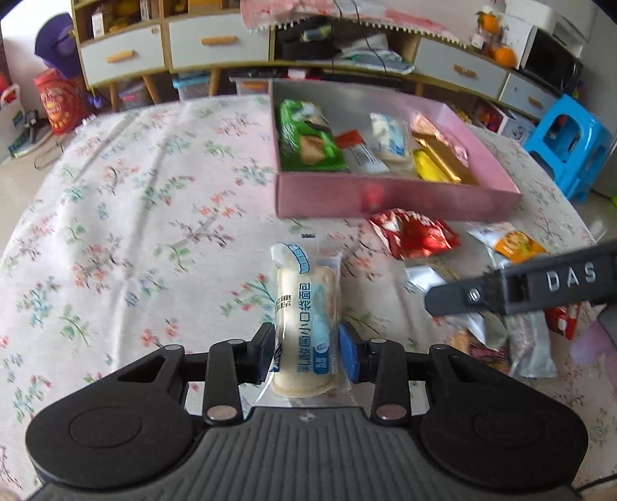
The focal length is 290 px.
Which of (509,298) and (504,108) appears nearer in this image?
(509,298)

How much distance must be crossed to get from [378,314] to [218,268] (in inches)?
4.45

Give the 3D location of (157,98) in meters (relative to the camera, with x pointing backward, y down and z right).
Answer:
(-0.908, -0.660, -0.601)

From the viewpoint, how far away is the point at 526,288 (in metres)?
0.08

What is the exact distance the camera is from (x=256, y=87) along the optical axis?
3.076 feet

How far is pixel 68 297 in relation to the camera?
6.44 inches

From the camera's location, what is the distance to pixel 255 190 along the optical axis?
9.46 inches

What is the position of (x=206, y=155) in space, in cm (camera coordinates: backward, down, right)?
(-26.5, -10.9, -10.2)

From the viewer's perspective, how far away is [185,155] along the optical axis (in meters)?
0.26

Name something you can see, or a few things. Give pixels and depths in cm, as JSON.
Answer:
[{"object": "pink box", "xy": [393, 200], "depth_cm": 22.0}, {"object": "floral tablecloth", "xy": [135, 231], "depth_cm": 20.4}, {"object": "blue-and-white bread packet", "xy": [306, 308], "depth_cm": 14.4}]

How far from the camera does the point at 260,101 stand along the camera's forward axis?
1.128 feet

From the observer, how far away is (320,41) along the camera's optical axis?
0.77 m

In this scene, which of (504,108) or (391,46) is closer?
(391,46)

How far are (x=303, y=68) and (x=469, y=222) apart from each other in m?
0.95

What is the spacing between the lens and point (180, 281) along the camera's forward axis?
18.5 centimetres

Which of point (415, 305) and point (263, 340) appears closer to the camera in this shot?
point (263, 340)

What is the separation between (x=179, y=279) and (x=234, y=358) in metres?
0.11
